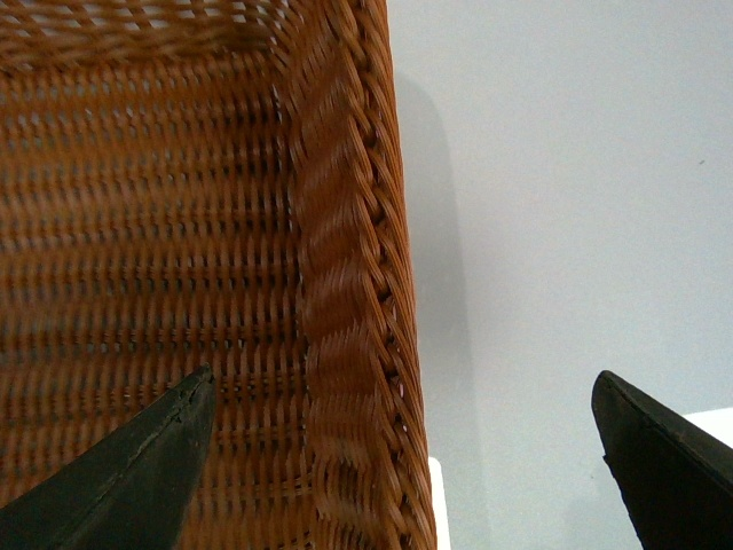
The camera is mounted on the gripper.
**tool tip to the brown basket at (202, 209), in tool frame**
Left: 71 millimeters / up: 6 millimeters / forward: 89 millimeters

